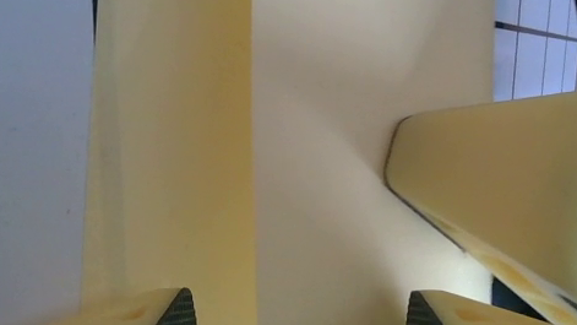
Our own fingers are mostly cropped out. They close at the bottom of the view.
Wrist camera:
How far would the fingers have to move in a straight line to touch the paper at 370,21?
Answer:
~6.8cm
